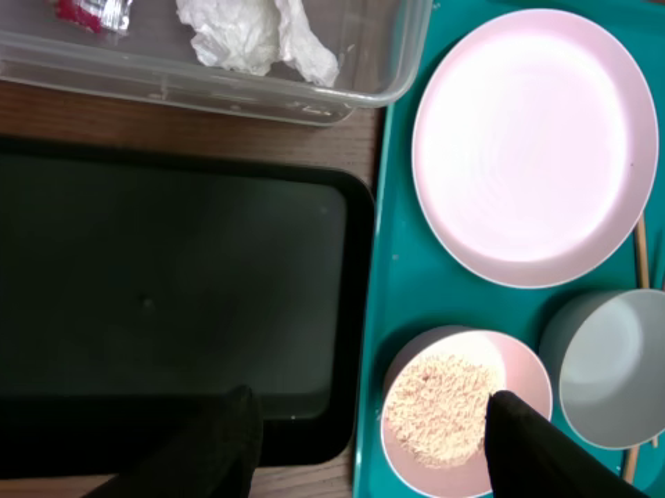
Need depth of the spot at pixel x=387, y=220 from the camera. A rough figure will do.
About 30 centimeters
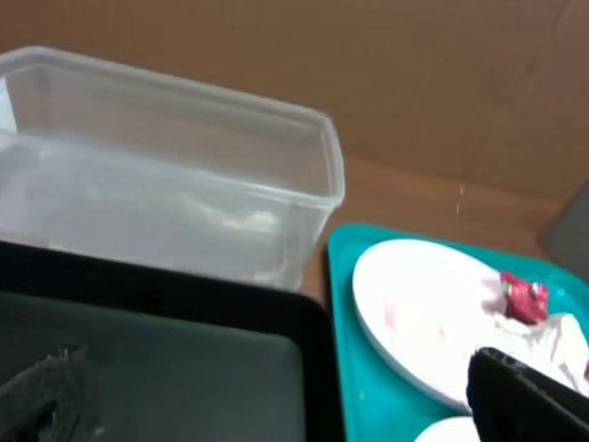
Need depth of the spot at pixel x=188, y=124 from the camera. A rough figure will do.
About 43 centimeters
